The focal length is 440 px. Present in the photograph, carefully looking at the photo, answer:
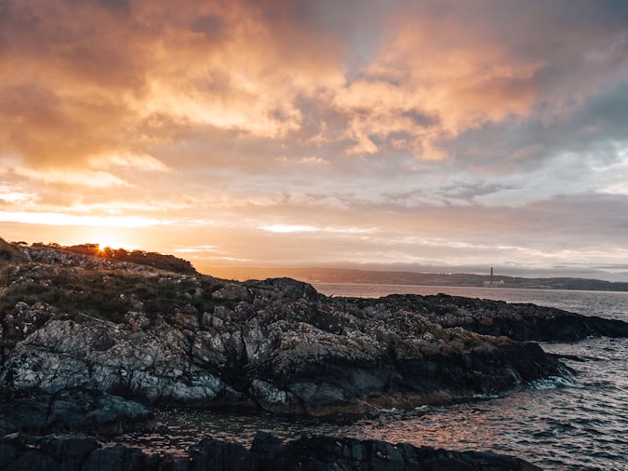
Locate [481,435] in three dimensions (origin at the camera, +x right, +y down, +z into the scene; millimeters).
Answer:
(9127, 10926, 22915)

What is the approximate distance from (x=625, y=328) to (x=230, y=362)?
244 ft

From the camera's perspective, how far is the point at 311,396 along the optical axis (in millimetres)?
27852

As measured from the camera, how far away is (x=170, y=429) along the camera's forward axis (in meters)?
23.0

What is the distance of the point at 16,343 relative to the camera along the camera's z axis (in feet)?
89.4

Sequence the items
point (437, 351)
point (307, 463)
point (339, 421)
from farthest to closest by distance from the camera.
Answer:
1. point (437, 351)
2. point (339, 421)
3. point (307, 463)

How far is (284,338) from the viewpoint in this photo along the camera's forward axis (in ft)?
106

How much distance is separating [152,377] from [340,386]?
12140 millimetres

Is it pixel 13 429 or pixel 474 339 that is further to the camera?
pixel 474 339

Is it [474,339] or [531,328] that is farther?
[531,328]

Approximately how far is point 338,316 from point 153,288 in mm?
15880

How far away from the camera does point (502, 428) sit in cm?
2404

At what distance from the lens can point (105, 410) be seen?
22.9 metres

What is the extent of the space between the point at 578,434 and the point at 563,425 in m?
1.41

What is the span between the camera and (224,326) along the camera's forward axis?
33931 mm

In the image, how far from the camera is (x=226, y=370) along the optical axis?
3094 cm

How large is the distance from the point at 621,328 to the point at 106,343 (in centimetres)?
8092

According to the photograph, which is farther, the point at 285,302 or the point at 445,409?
the point at 285,302

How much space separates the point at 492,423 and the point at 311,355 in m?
12.5

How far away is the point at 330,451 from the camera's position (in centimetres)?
1629

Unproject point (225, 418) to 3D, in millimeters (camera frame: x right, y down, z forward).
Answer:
(-5169, 10850, 25627)

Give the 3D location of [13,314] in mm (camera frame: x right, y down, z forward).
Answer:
(-19346, 5224, 29335)

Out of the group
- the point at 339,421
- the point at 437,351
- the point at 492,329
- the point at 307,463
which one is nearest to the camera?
the point at 307,463
